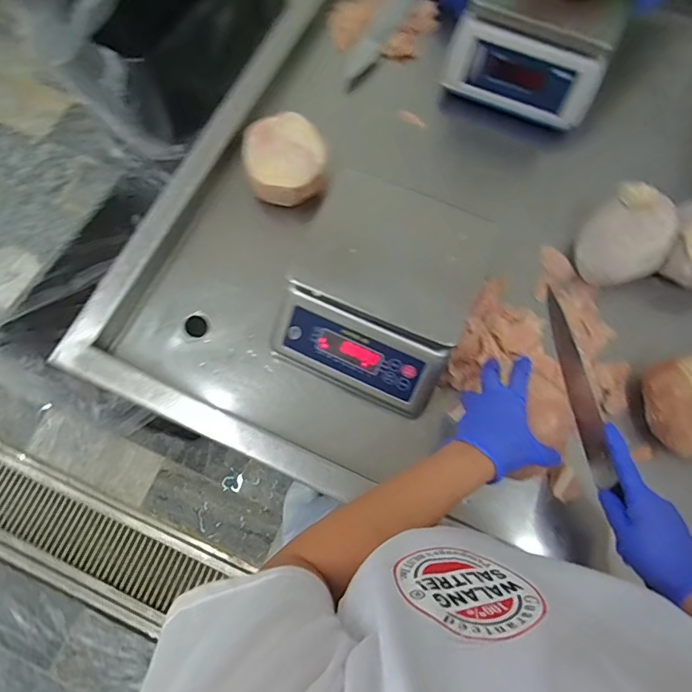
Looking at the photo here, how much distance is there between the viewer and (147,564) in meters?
1.358

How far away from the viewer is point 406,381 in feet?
1.998

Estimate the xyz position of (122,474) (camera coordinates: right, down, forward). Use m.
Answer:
(-0.651, 0.375, 1.410)

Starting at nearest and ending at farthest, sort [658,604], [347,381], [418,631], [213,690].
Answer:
[213,690] → [418,631] → [658,604] → [347,381]

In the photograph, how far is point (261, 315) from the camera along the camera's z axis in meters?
0.697

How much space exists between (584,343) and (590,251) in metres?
0.132

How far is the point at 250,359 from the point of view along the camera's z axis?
0.669 m

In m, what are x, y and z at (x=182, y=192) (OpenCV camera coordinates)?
(-0.239, -0.224, 0.704)

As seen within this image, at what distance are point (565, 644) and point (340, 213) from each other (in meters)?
0.520

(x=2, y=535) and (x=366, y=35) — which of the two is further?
(x=2, y=535)

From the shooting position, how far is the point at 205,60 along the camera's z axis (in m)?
1.105

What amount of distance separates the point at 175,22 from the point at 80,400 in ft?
2.606

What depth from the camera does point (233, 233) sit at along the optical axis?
718mm

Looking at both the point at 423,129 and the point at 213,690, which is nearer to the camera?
the point at 213,690

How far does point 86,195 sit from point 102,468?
0.991 meters

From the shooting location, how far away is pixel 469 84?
0.799m

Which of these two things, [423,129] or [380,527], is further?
[423,129]

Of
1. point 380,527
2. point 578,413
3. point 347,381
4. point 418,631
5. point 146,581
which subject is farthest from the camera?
point 146,581

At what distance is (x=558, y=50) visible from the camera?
2.350 feet

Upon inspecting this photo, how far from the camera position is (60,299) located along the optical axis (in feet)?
3.591

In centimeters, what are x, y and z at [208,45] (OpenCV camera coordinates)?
(-31.1, -67.8, 109.0)

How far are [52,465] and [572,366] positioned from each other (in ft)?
4.798

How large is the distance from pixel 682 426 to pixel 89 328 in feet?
2.522
